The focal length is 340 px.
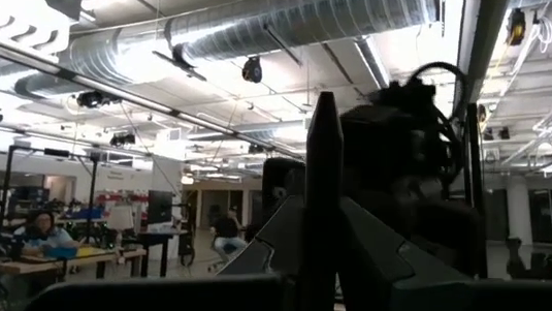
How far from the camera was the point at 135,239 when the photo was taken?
390.7 centimetres

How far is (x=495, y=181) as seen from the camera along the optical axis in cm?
505.8

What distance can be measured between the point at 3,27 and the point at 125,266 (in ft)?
8.451

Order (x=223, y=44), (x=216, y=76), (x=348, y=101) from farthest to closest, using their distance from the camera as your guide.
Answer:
(x=348, y=101)
(x=216, y=76)
(x=223, y=44)

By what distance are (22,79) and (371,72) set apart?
414.2cm

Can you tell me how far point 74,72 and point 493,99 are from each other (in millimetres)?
5163

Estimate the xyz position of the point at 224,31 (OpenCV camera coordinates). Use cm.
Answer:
(-43.2, -104.7, 285.5)

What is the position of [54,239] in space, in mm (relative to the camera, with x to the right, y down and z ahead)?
(-2135, 807, 3330)

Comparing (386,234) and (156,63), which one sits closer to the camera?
(386,234)

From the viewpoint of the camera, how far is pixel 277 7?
2597 millimetres

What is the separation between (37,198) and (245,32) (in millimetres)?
3210

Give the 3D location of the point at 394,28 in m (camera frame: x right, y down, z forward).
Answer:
(0.936, -1.000, 2.572)

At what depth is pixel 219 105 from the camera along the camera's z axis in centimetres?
522.3

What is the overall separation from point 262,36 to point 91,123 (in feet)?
12.930

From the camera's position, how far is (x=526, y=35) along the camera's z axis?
3.184 metres

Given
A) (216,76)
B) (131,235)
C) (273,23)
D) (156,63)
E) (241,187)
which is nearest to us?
(273,23)

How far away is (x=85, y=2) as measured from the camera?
10.376 ft

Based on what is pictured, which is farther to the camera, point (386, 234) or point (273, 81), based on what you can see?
point (273, 81)

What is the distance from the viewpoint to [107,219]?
12.274ft

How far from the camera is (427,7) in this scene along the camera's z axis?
2.353 m

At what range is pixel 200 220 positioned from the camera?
5.527 meters

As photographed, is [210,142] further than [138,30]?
Yes

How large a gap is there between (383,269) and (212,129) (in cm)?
561.8
